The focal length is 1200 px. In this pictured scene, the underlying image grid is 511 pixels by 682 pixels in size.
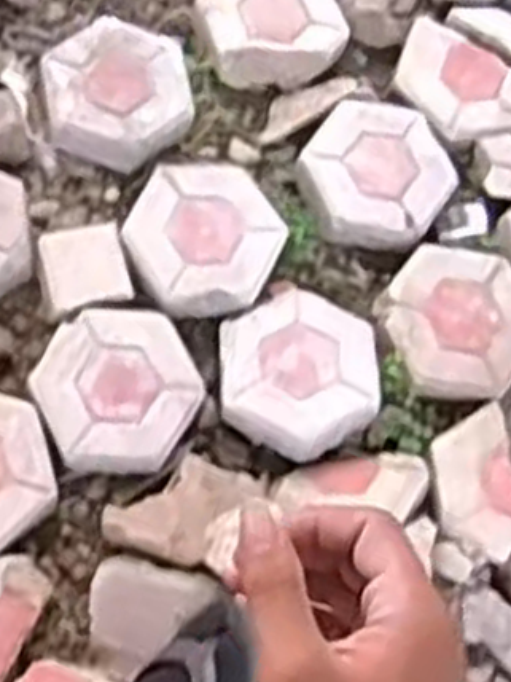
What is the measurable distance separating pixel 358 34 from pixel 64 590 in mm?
888

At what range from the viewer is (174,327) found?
1554 mm

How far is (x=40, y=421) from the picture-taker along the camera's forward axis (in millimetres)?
1490

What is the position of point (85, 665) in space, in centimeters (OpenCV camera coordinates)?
(-20.3, 38.2, 143.4)

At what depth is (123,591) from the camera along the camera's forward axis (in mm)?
1443

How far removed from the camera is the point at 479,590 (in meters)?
1.50

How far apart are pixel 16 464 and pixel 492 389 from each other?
0.61m

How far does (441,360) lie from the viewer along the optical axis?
1588 mm

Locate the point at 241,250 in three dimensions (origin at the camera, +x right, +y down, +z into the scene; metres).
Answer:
(-0.020, -0.119, 1.591)

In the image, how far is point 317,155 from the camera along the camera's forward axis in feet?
5.51

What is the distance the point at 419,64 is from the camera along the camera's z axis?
1745 millimetres

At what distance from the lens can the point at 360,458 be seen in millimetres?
1565

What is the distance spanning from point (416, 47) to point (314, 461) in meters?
0.64

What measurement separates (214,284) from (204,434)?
19.7cm

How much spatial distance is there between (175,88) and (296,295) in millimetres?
331

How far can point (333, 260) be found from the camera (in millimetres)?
1654

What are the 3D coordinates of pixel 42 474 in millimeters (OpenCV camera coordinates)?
(-261, 162, 1460)

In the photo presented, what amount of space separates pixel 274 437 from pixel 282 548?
1069mm
